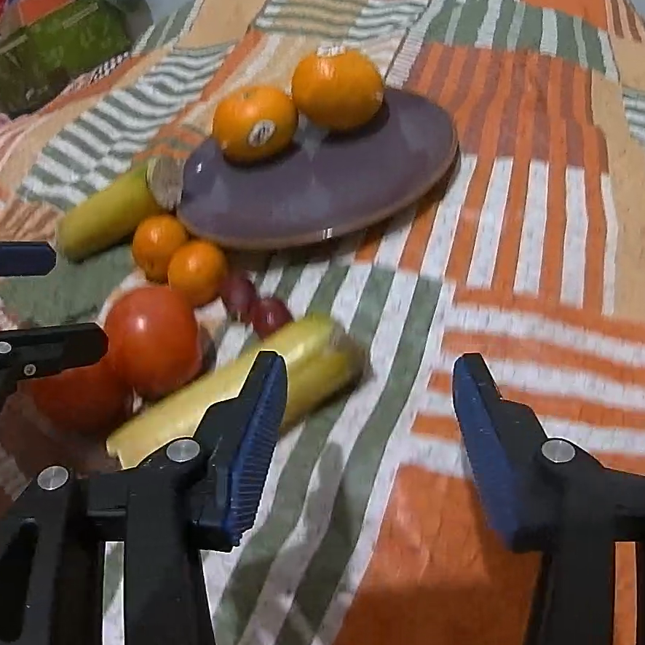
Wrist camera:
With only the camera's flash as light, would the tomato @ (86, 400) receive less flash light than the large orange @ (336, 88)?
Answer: No.
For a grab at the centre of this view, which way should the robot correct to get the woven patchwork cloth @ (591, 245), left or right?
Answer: Right.
